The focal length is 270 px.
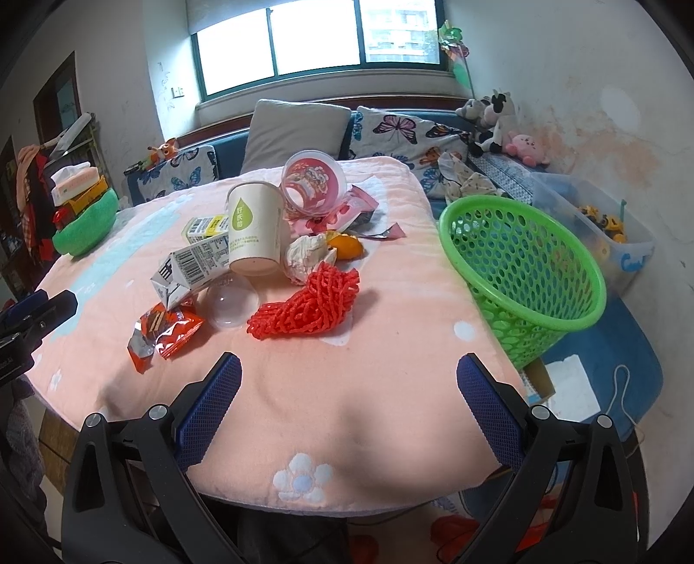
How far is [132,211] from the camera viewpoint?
2.116ft

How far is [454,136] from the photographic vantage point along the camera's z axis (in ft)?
3.653

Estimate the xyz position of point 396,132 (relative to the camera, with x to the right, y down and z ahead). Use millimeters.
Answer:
(223, -698, 1120)

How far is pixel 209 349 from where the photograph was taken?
0.235 metres

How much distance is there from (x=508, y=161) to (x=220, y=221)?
1176 mm

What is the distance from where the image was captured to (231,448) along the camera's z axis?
6.34 inches

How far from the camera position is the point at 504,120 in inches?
37.60

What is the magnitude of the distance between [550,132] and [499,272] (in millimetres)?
924

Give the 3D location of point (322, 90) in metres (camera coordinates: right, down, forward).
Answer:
(-0.194, -1.398, 1.608)

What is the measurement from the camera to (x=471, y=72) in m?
1.132

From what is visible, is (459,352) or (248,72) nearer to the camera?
(459,352)

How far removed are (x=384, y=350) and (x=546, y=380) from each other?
0.372m

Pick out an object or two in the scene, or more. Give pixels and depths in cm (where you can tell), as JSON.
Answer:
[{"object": "upturned paper cup", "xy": [255, 230], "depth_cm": 24.1}, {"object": "red foam net", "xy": [308, 304]}, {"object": "green plastic basket", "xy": [521, 278], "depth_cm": 43.5}]

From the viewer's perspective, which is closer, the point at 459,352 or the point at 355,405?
the point at 355,405

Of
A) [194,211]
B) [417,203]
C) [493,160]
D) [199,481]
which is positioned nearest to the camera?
[199,481]

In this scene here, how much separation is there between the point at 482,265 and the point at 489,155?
3.074 ft

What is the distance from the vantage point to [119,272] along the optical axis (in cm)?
38.1

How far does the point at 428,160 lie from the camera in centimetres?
111.5
